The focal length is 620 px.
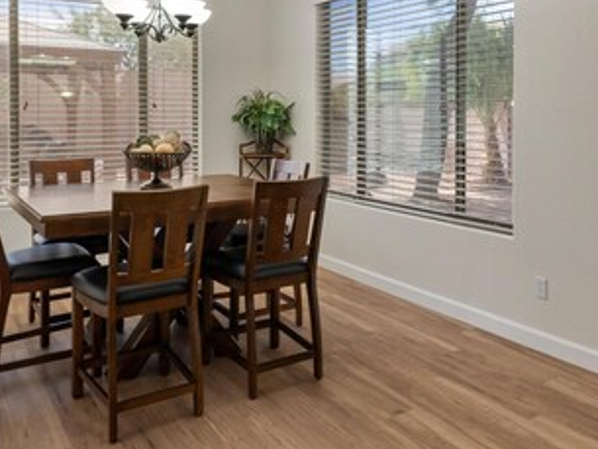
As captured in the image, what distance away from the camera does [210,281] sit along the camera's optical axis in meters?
3.26

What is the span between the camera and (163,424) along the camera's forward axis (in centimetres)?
269

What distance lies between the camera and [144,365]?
3.25 metres

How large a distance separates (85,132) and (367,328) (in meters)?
2.74

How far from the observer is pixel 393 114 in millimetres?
4469

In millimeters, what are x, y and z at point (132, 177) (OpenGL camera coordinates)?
(-1144, 330, -4206)

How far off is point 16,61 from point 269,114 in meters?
2.05

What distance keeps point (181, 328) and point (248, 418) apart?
1.15 m

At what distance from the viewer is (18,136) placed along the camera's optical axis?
15.2 ft

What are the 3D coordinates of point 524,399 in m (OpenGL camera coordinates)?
(1.04, -0.79, -2.94)

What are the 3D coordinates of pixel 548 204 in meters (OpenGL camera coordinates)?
(1.36, 0.12, -3.39)

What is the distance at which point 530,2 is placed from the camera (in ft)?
10.9

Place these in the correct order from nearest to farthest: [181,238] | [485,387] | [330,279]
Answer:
1. [181,238]
2. [485,387]
3. [330,279]

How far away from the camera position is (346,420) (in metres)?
2.73

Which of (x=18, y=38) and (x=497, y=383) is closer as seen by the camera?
(x=497, y=383)

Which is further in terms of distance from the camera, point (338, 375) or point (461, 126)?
point (461, 126)

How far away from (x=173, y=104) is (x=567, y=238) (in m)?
3.39

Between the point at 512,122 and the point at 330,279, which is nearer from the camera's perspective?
the point at 512,122

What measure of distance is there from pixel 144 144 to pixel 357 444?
1889 mm

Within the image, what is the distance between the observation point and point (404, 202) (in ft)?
14.5

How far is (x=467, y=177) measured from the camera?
12.9 ft

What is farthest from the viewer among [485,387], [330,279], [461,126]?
[330,279]

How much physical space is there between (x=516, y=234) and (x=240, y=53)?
312cm
